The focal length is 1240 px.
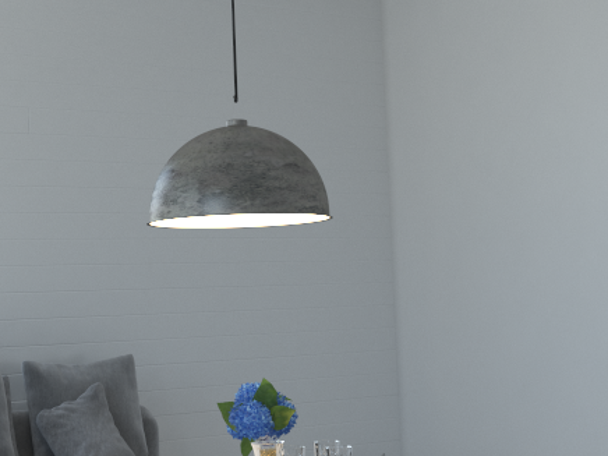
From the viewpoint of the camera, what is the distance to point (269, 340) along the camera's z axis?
7.68 meters

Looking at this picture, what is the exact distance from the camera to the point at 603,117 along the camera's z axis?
663cm

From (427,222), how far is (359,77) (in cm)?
110

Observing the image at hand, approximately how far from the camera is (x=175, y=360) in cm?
733

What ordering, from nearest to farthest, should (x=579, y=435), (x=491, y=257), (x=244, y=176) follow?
(x=244, y=176) < (x=579, y=435) < (x=491, y=257)

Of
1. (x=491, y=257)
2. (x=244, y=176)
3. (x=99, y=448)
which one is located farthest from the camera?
(x=491, y=257)

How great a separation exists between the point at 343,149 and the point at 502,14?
1.43 meters

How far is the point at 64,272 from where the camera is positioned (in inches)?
276

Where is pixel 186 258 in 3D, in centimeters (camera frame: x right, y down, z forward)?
(-71, 18, 742)

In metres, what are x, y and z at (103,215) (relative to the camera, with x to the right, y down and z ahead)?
(-1.16, -0.07, 7.16)

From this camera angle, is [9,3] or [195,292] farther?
[195,292]

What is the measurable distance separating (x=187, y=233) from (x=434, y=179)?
162 centimetres

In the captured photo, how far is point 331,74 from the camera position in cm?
809

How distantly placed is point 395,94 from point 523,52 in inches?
49.3

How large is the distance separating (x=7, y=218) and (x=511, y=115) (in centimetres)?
294

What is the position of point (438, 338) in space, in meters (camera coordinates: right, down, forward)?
(0.85, 0.70, 7.81)

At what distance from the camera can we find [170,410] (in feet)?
23.9

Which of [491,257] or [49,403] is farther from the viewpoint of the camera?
[491,257]

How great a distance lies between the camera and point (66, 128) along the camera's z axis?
7.07 metres

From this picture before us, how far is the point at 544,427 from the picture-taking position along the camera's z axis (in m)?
7.00

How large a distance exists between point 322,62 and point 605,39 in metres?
2.09

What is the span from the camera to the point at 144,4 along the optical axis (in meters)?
7.40

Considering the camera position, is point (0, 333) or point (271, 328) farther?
point (271, 328)
